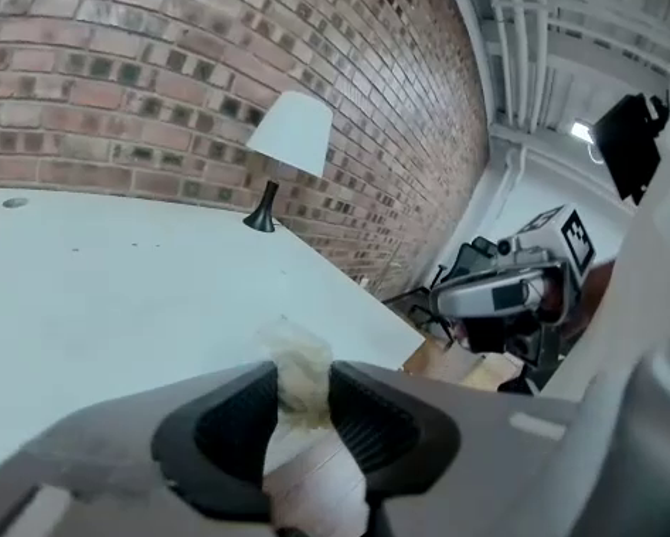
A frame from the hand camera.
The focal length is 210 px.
Estimate the distance that separates the surface at 340,274 and the surface at 184,356.
Answer: I'd say 40.4 cm.
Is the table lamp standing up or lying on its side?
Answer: Standing up
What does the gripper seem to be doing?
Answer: Picking up a crumpled, pale item
distance the tissue near 293,349 and the surface at 428,329
Answer: approx 260.8 cm
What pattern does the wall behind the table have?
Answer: It has rows of reddish-brown bricks, some of them with dark patches.
Distance of the tissue near 293,349 from the lens?
Answer: The depth is 10.7 cm.
Tell me if the surface at 184,356 is beyond 40 cm from the camera. Return a boolean.
Answer: false
